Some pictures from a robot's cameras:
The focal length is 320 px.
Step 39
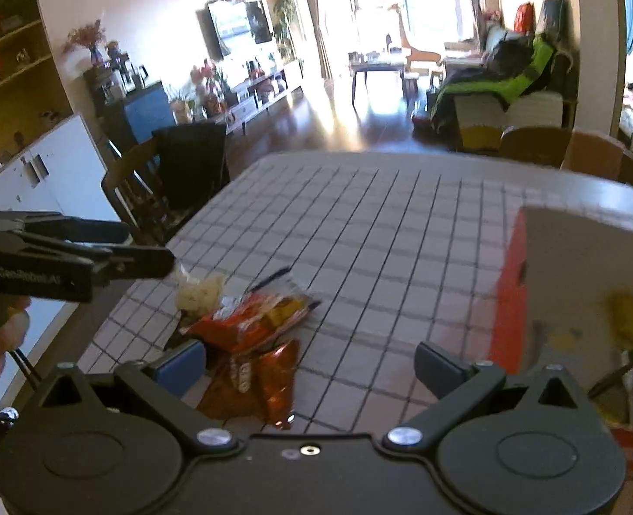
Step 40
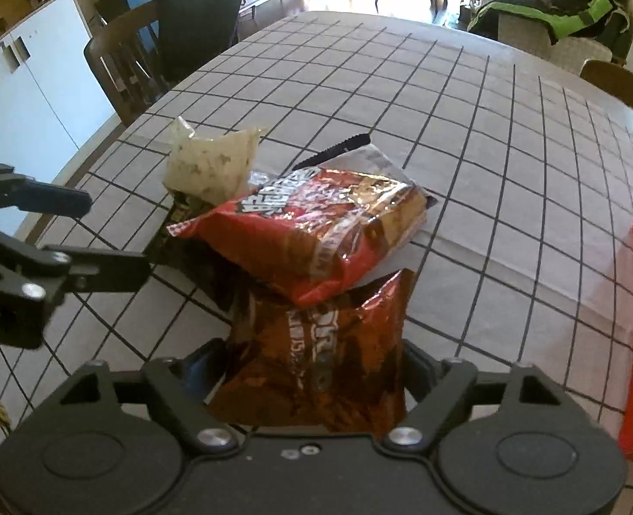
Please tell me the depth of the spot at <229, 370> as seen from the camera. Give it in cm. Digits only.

11.5

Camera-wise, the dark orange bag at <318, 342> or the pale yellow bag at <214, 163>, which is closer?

dark orange bag

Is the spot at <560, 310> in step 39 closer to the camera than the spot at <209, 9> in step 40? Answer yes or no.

Yes

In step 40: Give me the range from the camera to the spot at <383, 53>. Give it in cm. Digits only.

32.3

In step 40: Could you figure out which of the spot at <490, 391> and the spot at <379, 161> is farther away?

spot at <379, 161>

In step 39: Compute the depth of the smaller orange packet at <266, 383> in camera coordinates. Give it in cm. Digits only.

26.5

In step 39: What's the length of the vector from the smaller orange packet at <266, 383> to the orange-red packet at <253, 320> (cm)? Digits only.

5.8

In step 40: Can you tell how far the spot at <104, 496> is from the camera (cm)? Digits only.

3.3

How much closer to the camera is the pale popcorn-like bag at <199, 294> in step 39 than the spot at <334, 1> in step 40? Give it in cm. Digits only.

223.5

